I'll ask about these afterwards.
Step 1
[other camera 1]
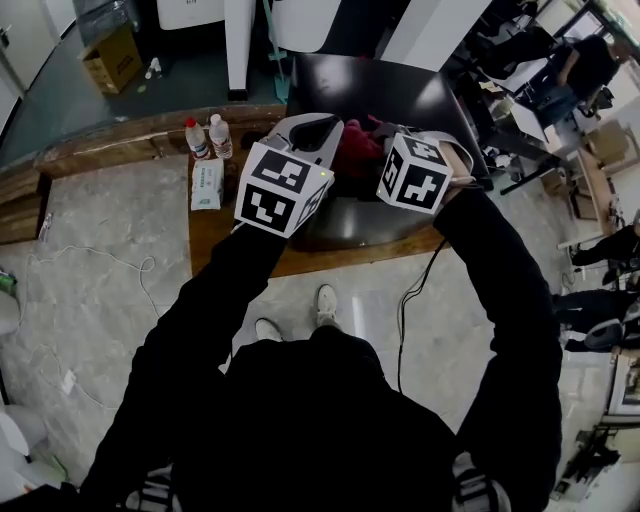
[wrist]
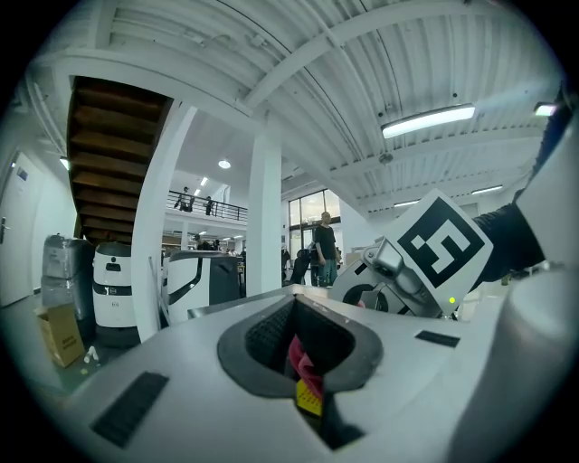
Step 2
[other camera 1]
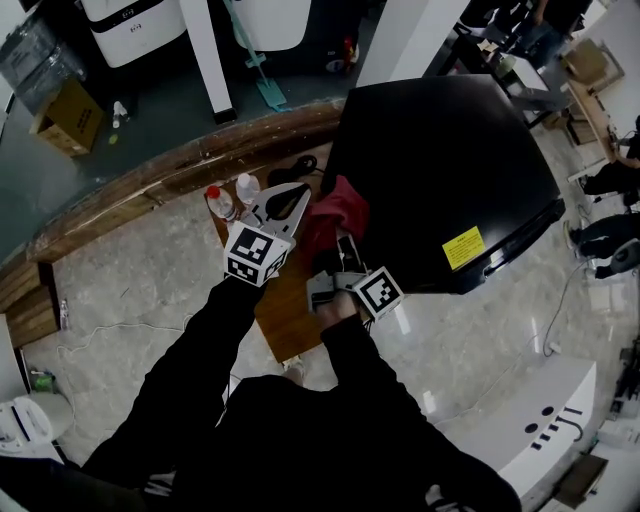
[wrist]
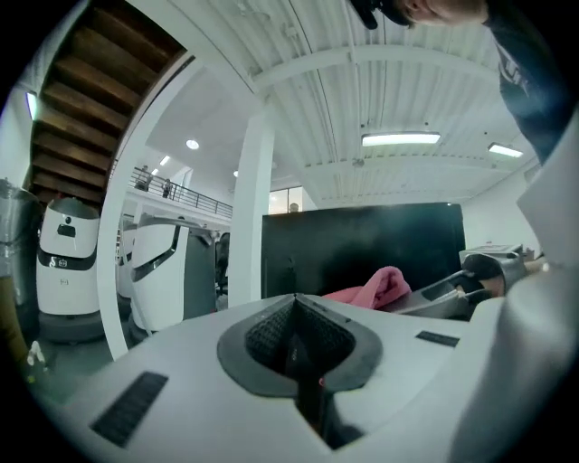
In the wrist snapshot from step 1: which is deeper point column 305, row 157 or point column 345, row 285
point column 305, row 157
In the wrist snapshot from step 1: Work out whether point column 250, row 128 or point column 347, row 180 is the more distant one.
point column 347, row 180
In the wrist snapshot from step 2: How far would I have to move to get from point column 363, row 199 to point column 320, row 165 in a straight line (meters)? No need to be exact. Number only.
2.3
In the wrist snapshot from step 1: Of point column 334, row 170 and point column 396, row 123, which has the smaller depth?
point column 396, row 123
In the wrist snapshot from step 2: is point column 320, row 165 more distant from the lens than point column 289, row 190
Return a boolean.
False
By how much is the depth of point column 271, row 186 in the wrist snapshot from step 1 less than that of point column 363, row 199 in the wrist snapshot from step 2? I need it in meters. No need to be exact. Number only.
2.9
